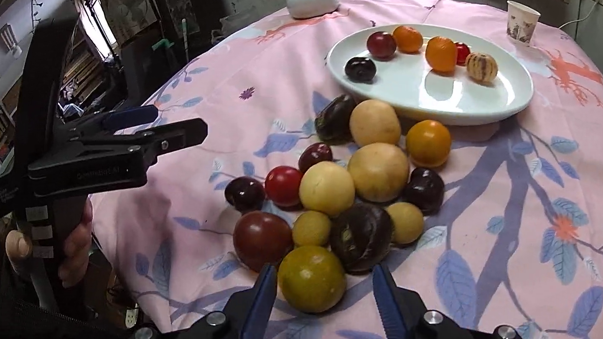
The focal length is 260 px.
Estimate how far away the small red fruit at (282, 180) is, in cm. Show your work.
Physical size ≈ 3.0 cm
Opposite edges: (280, 206), (284, 166)
Apparent size = √((284 - 280)² + (206 - 166)²) = 40 px
Distance from the camera = focal length × physical size / apparent size = 260 × 3.0 / 40 = 19.5 cm
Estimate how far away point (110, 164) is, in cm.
9.4
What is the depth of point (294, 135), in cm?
24.7
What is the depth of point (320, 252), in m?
0.138
